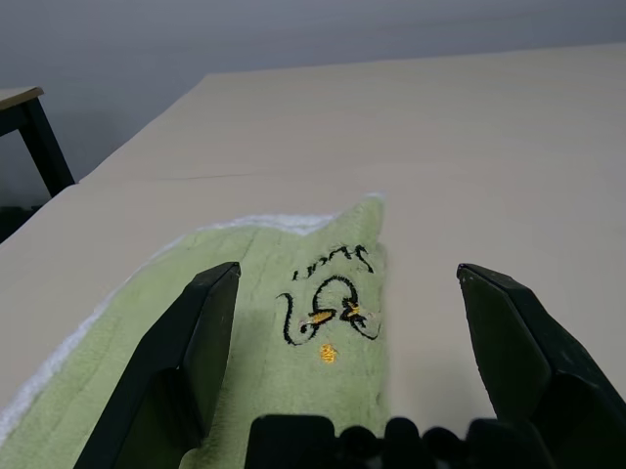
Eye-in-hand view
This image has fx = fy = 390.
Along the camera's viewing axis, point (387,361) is 18.7 cm out.
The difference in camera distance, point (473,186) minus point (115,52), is -73.0 cm.
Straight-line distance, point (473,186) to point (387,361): 20.7 cm.
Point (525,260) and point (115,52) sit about 119.5 cm from each other.
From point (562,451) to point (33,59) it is 143.8 cm.
